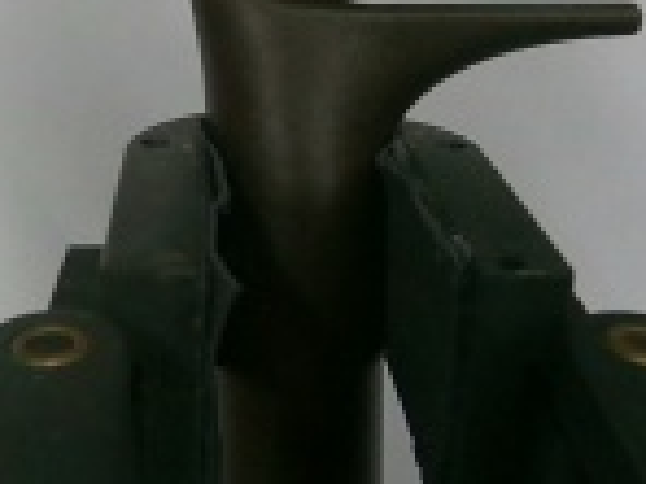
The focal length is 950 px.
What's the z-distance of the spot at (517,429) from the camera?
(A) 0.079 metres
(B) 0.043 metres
A
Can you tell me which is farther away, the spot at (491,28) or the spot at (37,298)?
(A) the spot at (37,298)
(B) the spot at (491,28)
A
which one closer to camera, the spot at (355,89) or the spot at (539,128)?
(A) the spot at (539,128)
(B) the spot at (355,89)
B
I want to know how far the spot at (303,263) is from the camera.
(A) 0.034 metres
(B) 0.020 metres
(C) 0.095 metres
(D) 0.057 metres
C
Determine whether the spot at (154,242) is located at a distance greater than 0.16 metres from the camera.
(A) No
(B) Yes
A
